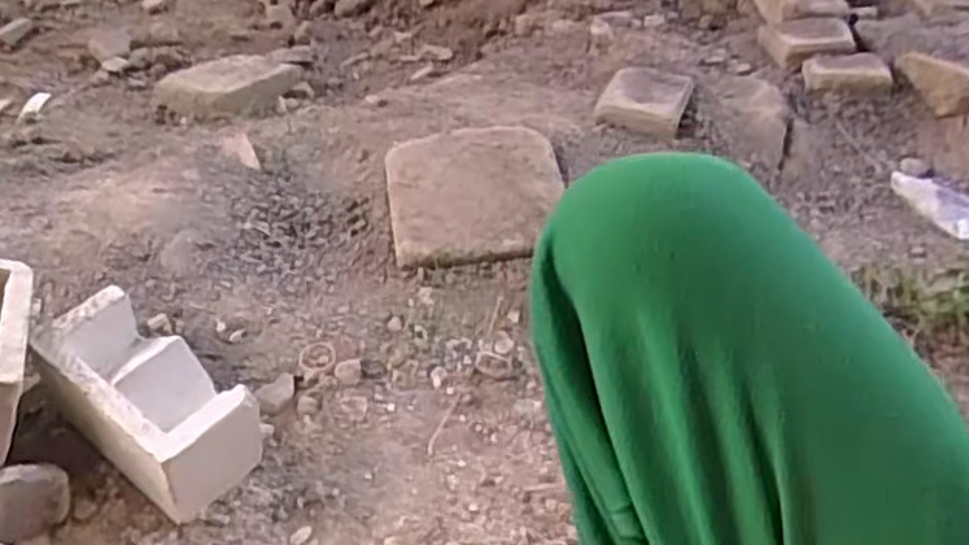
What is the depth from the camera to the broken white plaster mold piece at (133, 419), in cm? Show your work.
Edge pixels: (63, 314), (239, 485)
True span across the line of sight ~ 22.4 cm
Apparent span = sqrt((239 - 63)**2 + (485 - 314)**2) = 245 px
Focal length ~ 870 px
Distance = focal length * true span / apparent span = 870 * 22.4 / 245 = 79.5 cm
